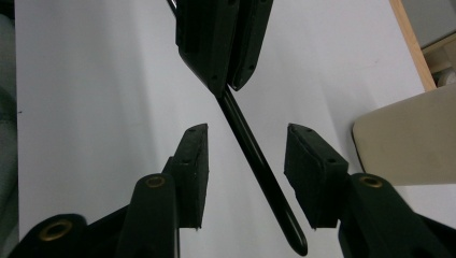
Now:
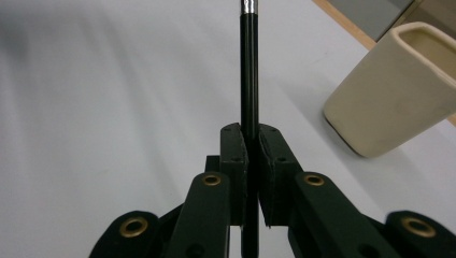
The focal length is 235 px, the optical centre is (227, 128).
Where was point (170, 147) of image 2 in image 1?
[202, 117]
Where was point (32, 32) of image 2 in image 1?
out of view
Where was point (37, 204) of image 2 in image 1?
[71, 138]
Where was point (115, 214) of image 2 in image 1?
[140, 169]
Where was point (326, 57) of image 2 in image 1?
[375, 66]
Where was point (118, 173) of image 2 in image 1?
[150, 129]
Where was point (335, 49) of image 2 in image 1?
[386, 60]
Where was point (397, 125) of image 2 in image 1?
[420, 170]
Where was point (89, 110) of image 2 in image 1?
[133, 52]
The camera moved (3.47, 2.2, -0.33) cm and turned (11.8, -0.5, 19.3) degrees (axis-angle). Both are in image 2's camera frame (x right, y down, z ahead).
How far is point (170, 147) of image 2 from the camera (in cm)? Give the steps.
In image 1: (202, 117)
Lens distortion: small
Corrected for the turn = (202, 117) rotated by (-11.8, 0.5, -19.3) degrees = (210, 174)
Disparity in x = 210 - 170 = 40 px
Pixels from centre = 210 - 227 = -17 px
Depth = (focal length * move right - pixels from centre * move ahead) / disparity = (235 * 3.47 - (-17) * (-0.33)) / 40 = (815.45 - 5.61) / 40 = 809.84 / 40 = 20.2 cm
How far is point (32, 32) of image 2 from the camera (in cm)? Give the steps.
In image 1: out of view, so can't triangulate
Estimated depth: about 23.6 cm
